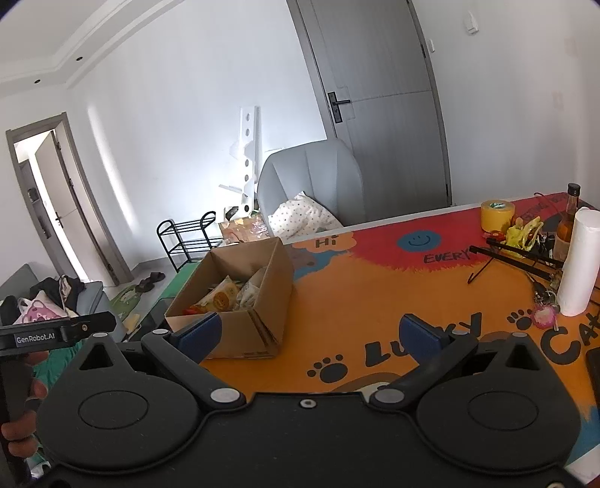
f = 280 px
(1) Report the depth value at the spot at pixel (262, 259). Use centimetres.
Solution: I'd say 53.4 cm.
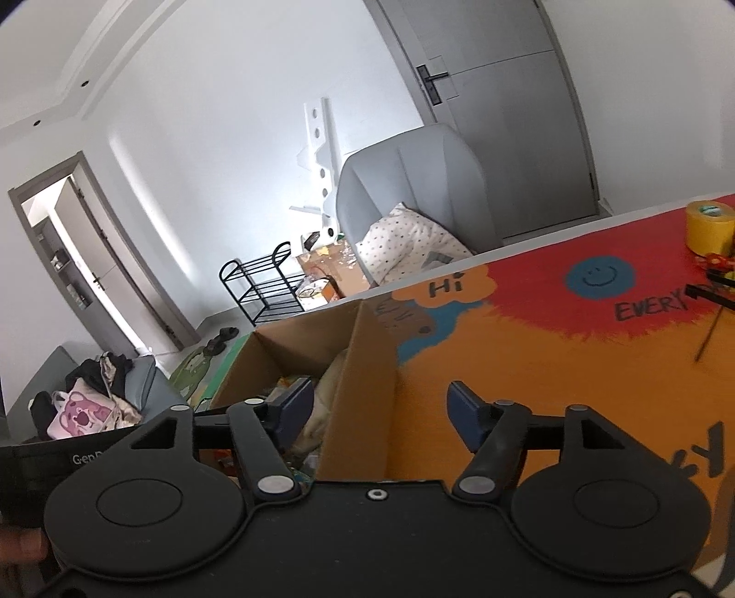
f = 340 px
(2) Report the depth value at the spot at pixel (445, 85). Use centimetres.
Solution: I'd say 151.2 cm.
